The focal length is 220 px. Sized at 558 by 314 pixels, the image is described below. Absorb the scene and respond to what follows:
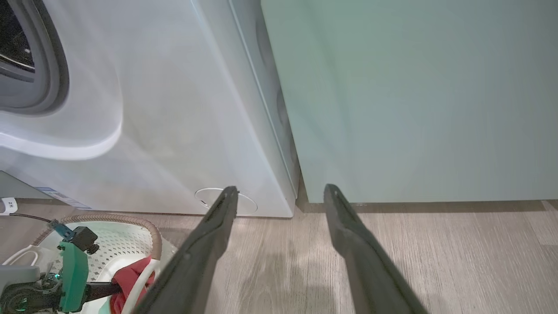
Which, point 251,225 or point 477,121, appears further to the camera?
point 251,225

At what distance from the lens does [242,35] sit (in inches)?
6.47

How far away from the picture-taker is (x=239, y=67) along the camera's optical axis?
0.174 meters

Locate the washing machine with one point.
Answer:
(153, 130)

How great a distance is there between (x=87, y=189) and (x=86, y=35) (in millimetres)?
373

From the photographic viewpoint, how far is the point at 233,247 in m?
0.422

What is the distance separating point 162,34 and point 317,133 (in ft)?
0.499

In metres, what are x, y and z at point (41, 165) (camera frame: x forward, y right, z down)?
(0.355, -0.415, 0.012)

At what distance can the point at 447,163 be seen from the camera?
231mm

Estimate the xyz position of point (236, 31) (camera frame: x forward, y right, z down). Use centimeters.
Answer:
(15.9, -3.1, -9.6)

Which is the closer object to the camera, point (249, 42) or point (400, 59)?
point (400, 59)

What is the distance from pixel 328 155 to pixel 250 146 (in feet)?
0.289

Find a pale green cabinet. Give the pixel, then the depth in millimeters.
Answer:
[414, 100], 172 millimeters

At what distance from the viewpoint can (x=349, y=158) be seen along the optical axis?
0.242 m

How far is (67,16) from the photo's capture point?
0.524 ft

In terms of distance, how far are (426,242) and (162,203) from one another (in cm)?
48.4

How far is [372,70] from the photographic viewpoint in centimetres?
15.5

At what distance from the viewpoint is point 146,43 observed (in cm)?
15.2

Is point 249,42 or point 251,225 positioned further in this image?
point 251,225
